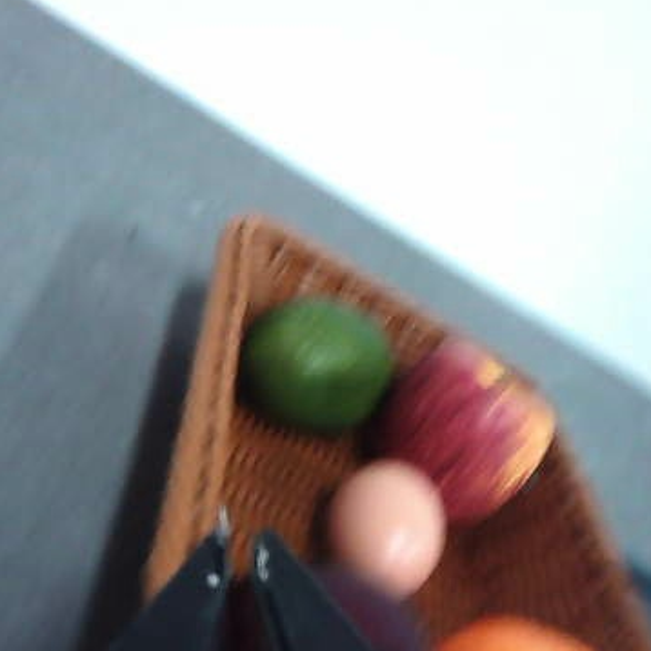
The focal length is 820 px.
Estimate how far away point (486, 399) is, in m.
0.355
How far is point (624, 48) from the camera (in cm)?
66.3
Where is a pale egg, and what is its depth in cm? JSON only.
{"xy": [386, 528], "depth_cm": 30.1}
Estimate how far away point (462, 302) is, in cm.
71.4
